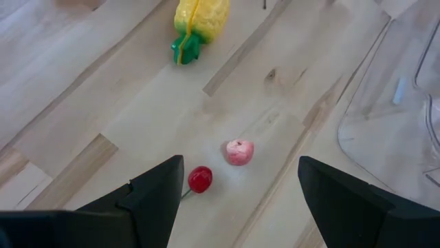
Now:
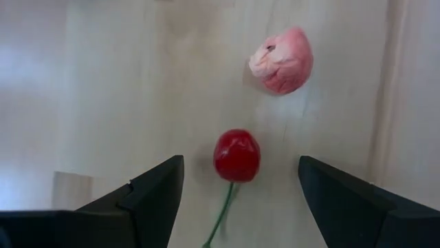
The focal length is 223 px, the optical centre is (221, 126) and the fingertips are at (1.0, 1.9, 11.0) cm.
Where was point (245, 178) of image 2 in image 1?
[199, 190]
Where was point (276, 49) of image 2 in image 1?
[241, 145]
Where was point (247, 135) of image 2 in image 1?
[210, 172]
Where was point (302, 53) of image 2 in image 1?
[249, 153]
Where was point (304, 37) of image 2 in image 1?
[253, 148]
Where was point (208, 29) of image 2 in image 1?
[218, 118]
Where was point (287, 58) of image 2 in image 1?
[243, 151]
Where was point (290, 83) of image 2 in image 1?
[238, 161]
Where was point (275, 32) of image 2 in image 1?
[243, 137]
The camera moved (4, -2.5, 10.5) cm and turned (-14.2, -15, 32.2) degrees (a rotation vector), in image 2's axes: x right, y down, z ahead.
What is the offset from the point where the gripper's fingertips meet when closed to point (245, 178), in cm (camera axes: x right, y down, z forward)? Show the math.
In image 1: (199, 190)
Lens distortion: small
Corrected for the turn = (199, 190) rotated by (14.2, 15, -32.2) degrees = (277, 122)
Shift in y = 122 - 178 = -56 px
Pixels from centre = 122 - 126 = -4 px
Depth = (focal length · move down - pixels from centre · move ahead) / shift = (223 · (-2.5) - (-4) · 10.5) / (-56) = (-557.5 - (-42)) / (-56) = -515.5 / (-56) = 9.2 cm
Right of the camera = (x - centre x) · depth / focal length = (245 - 221) · 9.2 / 223 = 1.0 cm
Down from the camera = (y - centre y) · depth / focal length = (178 - 126) · 9.2 / 223 = 2.1 cm
Offset = (right, down, depth) - fingertips = (1.0, 2.1, 9.2) - (1.0, 1.9, 11.0) = (0.0, 0.2, -1.8) cm
Between the fingers? yes
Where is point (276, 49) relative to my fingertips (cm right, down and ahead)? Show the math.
In image 1: (241, 145)
Lens distortion: small, but the point shifts too little to triangulate reliably
Depth ≈ 9.2 cm
Right of the camera = (x - centre x) · depth / focal length = (276 - 221) · 9.2 / 223 = 2.3 cm
Down from the camera = (y - centre y) · depth / focal length = (49 - 126) · 9.2 / 223 = -3.2 cm
Offset = (right, down, depth) - fingertips = (2.3, -3.2, 9.2) - (1.0, 1.9, 11.0) = (1.3, -5.1, -1.8) cm
Between the fingers? no
